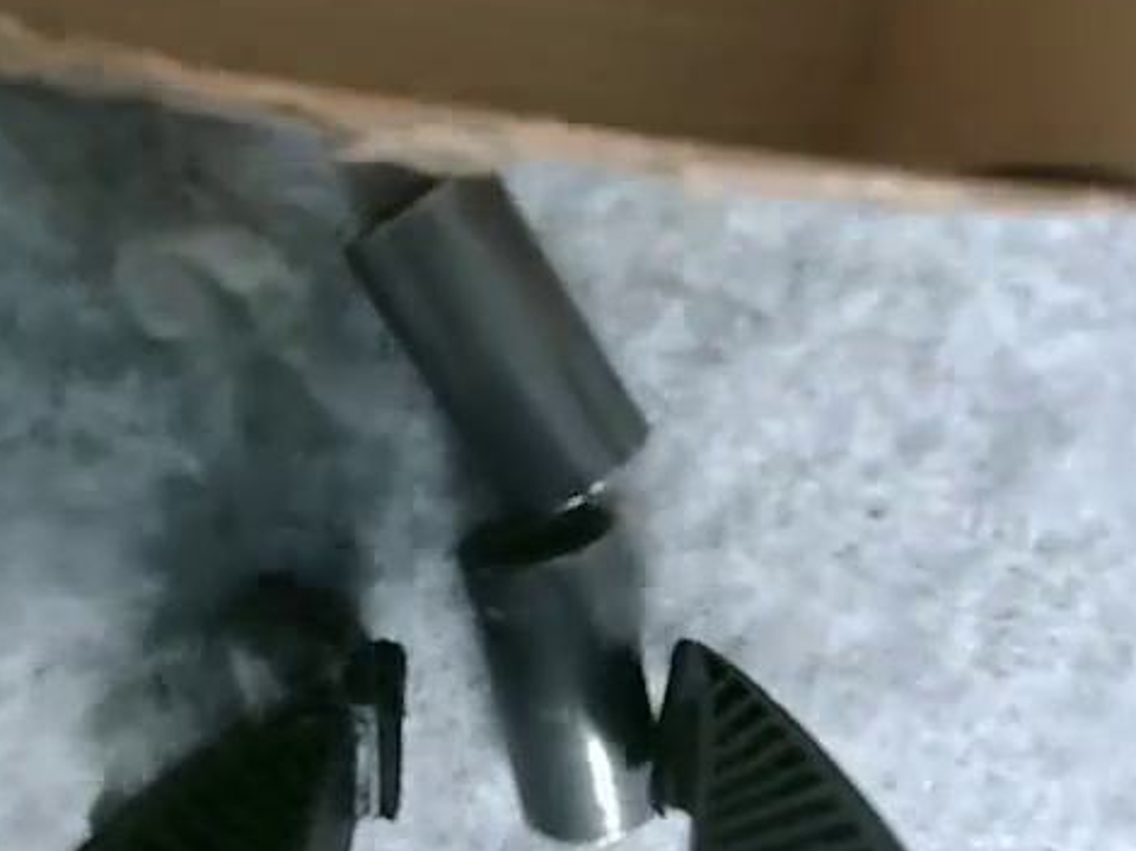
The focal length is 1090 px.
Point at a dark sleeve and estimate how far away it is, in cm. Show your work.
Position in the image: (554, 702)
Edge pixels: (537, 521), (615, 840)
Span in the image = sqrt((615 - 537)**2 + (840 - 521)**2) = 328 px
Actual span ~ 3.8 cm
Distance from the camera = focal length * actual span / span in the image = 1090 * 3.8 / 328 = 12.6 cm
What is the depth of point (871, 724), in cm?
13.7
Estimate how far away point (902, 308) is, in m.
0.12
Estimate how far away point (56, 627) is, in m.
0.13
